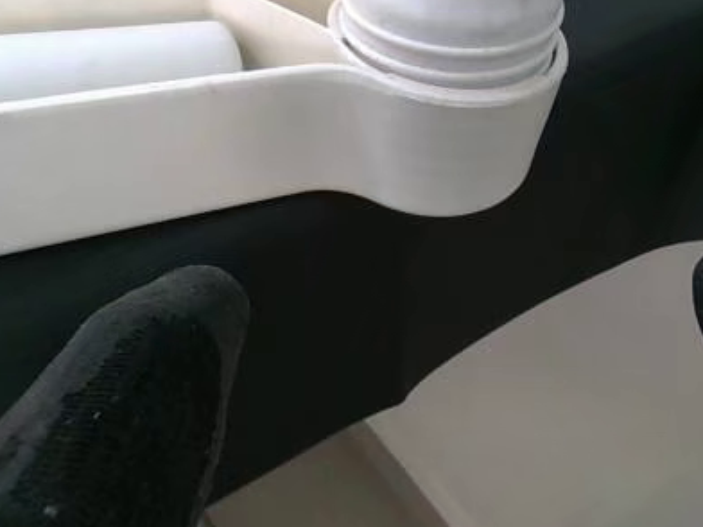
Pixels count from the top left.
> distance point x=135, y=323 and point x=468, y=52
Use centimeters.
11.3cm
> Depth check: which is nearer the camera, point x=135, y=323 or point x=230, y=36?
point x=135, y=323
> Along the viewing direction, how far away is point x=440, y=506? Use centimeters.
87.1cm
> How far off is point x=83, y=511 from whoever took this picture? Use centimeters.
6.4cm
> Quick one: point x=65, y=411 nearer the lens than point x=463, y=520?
yes
